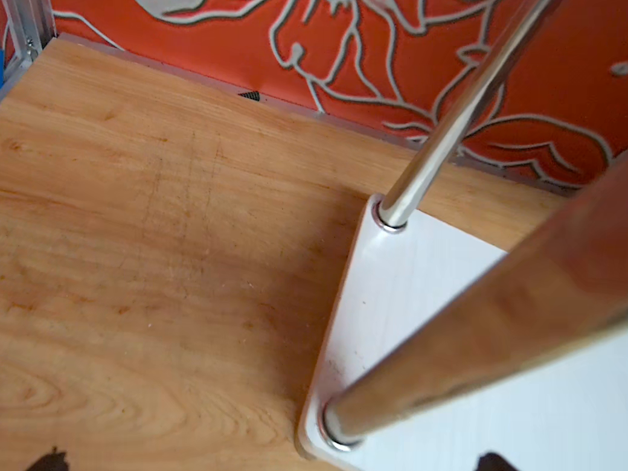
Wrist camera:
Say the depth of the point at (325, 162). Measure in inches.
17.6 inches
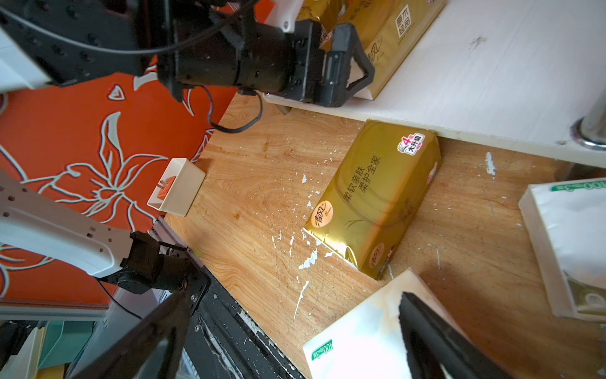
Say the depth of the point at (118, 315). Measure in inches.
22.6 inches
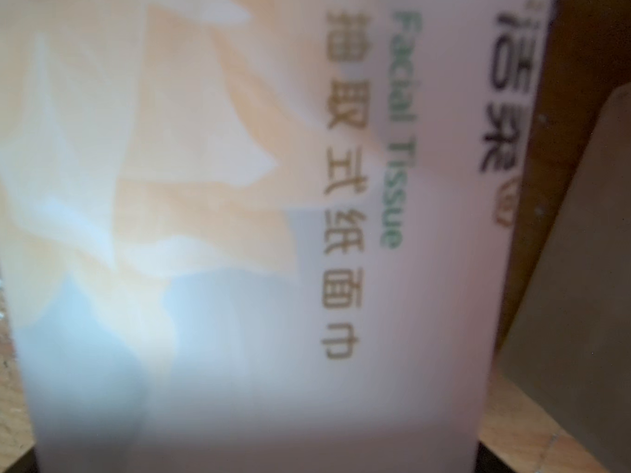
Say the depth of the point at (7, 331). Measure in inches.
3.6 inches
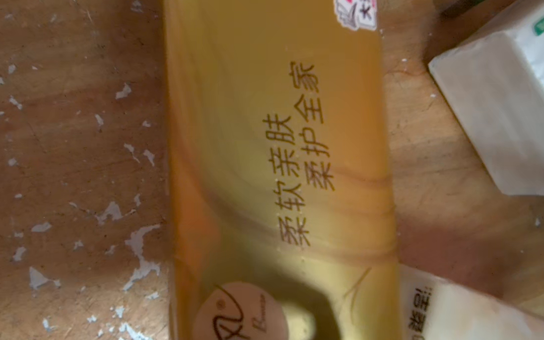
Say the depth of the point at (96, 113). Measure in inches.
6.3 inches
